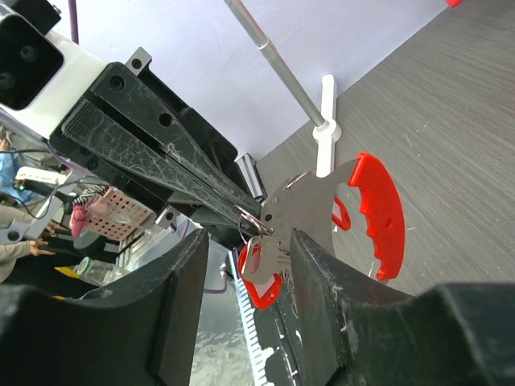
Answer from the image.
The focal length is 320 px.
Prompt: what sideways move puts the gripper in line with the silver key at (267,263)?
Response: 1.0 centimetres right

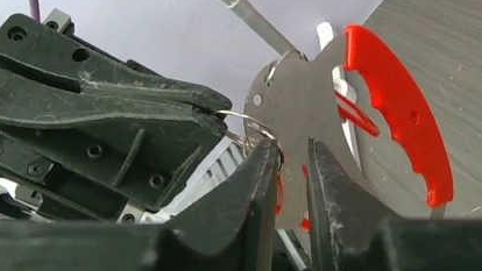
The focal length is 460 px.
Prompt: what sideways move puts the gripper in line with the orange-red grip?
(A) 4.5 centimetres left (B) 4.5 centimetres right
Response: B

